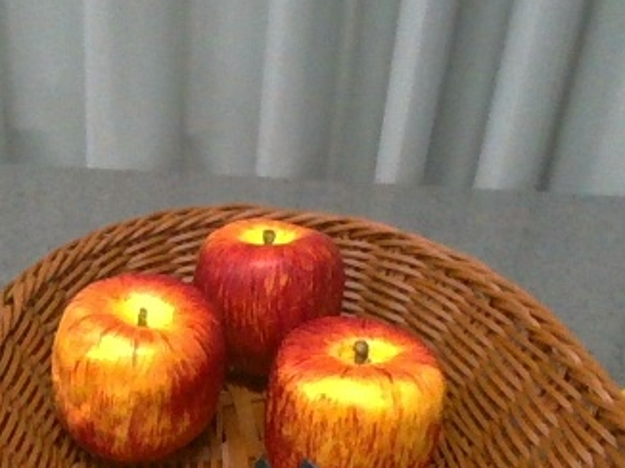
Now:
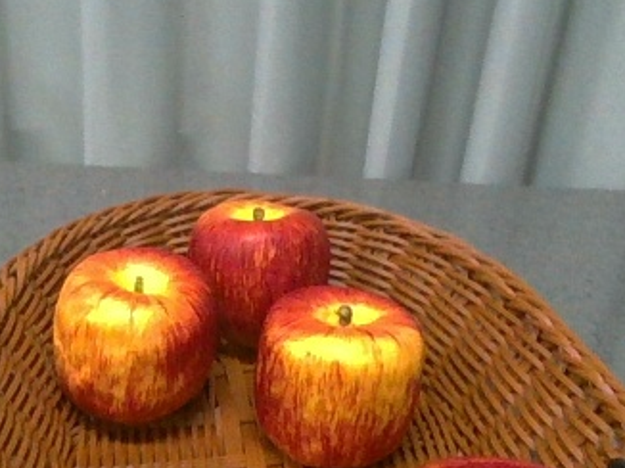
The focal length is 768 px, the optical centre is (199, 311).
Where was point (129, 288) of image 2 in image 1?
[132, 322]
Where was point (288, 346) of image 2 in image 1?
[301, 387]
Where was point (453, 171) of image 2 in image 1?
[467, 175]
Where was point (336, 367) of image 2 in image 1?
[352, 411]
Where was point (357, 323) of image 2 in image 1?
[374, 360]
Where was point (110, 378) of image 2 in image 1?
[111, 418]
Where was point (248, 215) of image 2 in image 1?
[258, 238]
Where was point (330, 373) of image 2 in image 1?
[346, 417]
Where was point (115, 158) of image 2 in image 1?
[119, 161]
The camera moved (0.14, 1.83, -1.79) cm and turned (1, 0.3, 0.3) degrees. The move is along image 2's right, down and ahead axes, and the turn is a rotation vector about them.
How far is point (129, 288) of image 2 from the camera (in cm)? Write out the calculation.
Same point in image 1: (132, 322)
Lens distortion: small
Without the rotation = (132, 322) rotated by (-1, -0.3, -0.3) degrees = (128, 336)
Disparity in y = 336 - 288 = 48 px
Pixels from centre = 336 - 311 = 25 px
Depth = (focal length * move down - pixels from centre * move ahead) / disparity = (768 * 1.83 - 25 * (-1.79)) / 48 = (1405.44 - (-44.75)) / 48 = 1450.19 / 48 = 30.2 cm
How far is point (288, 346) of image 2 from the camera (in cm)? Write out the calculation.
Same point in image 1: (301, 387)
Lens distortion: small
Without the rotation = (301, 387) rotated by (-1, -0.3, -0.3) degrees = (298, 400)
Disparity in y = 400 - 346 = 54 px
Pixels from centre = 400 - 311 = 89 px
Depth = (focal length * move down - pixels from centre * move ahead) / disparity = (768 * 1.83 - 89 * (-1.79)) / 54 = (1405.44 - (-159.31)) / 54 = 1564.75 / 54 = 29.0 cm
